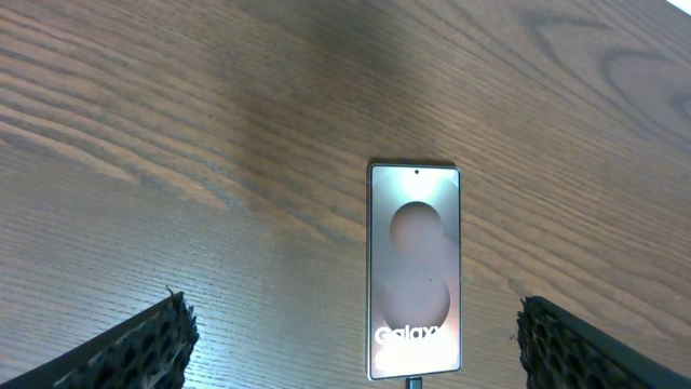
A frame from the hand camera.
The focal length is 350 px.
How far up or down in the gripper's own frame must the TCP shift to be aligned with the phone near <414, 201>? It's 0.05 m down.
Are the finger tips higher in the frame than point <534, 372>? Yes.
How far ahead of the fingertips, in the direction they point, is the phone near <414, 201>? 0.17 m forward.
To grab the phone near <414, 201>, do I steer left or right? Hmm, right.
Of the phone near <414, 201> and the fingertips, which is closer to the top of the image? The phone near <414, 201> is closer to the top edge than the fingertips.
